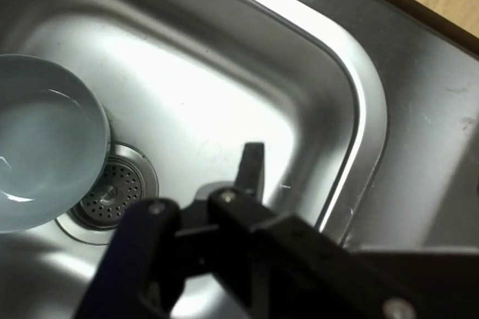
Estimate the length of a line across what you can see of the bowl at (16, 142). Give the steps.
Real size ≈ 18.3 cm
Opposite edges: (21, 55), (21, 231)
Size in the image = 231 − 55 = 176 px
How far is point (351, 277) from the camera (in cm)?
7.7
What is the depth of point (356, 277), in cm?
7.7
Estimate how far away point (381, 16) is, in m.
0.418
